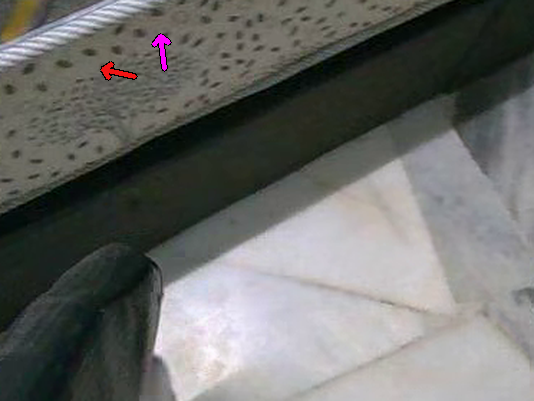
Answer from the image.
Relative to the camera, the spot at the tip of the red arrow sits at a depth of 0.336 metres.
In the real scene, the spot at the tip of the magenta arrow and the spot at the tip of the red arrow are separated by 0.036 metres, point to point.
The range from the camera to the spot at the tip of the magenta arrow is 0.337 metres.
